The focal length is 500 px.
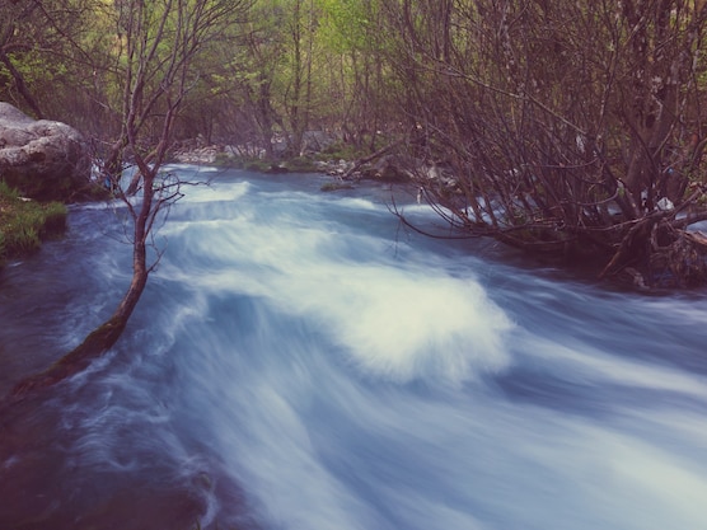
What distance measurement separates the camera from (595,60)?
609cm

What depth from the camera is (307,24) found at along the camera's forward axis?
20646 mm

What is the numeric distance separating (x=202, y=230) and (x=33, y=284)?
151 inches

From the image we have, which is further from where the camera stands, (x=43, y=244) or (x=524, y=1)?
(x=43, y=244)

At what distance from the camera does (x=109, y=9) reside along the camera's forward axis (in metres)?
12.9

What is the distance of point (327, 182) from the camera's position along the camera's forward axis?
654 inches

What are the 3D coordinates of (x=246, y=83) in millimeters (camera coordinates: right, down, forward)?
(-4188, -7079, 19296)

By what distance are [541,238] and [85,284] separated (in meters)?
6.90

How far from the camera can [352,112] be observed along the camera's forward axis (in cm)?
2066

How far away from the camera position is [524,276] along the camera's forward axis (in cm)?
778

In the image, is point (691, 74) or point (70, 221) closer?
point (691, 74)

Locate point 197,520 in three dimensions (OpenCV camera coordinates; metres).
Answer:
(-0.95, 1.55, 3.00)

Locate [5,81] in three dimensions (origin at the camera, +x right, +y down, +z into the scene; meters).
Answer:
(-10.27, -5.41, 14.48)

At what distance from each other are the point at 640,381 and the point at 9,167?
10.7 meters

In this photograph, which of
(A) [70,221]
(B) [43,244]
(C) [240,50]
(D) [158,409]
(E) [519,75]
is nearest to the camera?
(D) [158,409]

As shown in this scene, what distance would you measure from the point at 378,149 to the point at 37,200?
11401 mm

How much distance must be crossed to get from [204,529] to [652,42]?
23.2 feet

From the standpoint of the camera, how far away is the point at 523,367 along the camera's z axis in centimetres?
545

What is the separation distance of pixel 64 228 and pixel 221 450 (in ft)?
22.6

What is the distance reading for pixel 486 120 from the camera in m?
7.06

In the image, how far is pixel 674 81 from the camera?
20.2 ft

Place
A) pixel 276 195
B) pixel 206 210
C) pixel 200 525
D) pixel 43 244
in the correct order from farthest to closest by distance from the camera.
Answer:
pixel 276 195 > pixel 206 210 > pixel 43 244 > pixel 200 525

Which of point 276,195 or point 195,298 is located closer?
point 195,298
